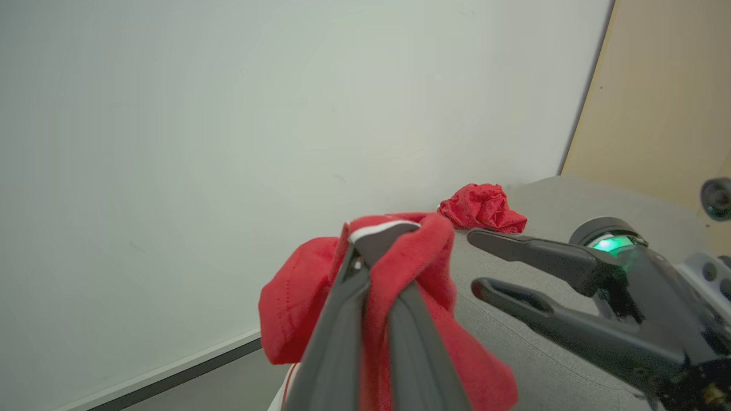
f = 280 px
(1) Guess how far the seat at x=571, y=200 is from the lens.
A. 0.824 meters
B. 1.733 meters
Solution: A.
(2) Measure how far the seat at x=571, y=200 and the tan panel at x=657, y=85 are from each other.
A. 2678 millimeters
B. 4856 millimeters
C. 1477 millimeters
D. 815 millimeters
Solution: D.
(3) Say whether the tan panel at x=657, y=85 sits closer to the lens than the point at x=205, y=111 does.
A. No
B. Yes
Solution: A.
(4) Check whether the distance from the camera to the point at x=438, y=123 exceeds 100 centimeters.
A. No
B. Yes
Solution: A.
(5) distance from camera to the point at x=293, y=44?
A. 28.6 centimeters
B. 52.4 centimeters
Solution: B.
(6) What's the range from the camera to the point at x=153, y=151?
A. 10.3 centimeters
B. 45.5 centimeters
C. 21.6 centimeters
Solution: B.
